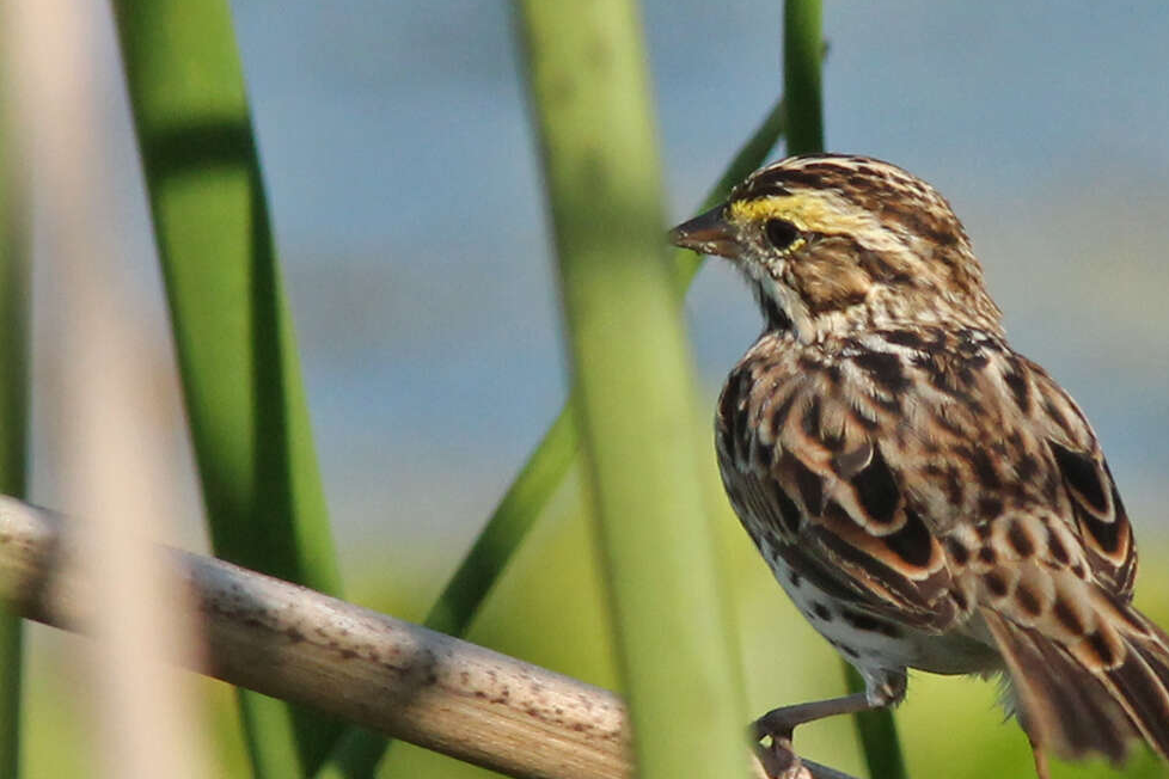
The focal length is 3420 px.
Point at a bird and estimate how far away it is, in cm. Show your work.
Position in the image: (935, 485)
Edge pixels: (753, 177), (1111, 760)
Size in the image = sqrt((1111 - 753)^2 + (760 - 177)^2) = 684 px
Real size ≈ 11.5 cm
Distance from the camera = focal length * real size / size in the image = 3420 * 11.5 / 684 = 57.5 cm
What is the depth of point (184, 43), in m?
0.426
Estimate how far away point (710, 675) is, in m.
0.321
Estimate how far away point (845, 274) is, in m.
0.656
